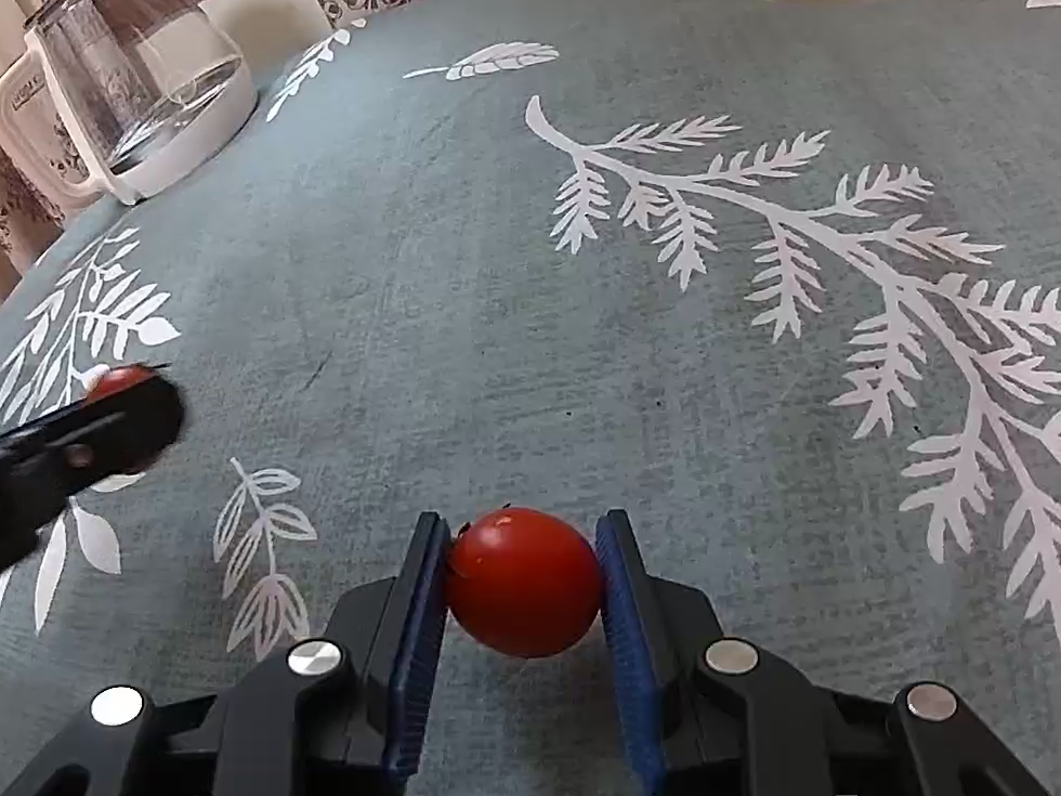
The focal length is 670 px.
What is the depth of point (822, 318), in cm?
15.4
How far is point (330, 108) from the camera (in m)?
0.382
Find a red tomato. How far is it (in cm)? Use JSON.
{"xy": [525, 577], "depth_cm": 10.7}
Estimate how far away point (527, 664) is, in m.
0.126
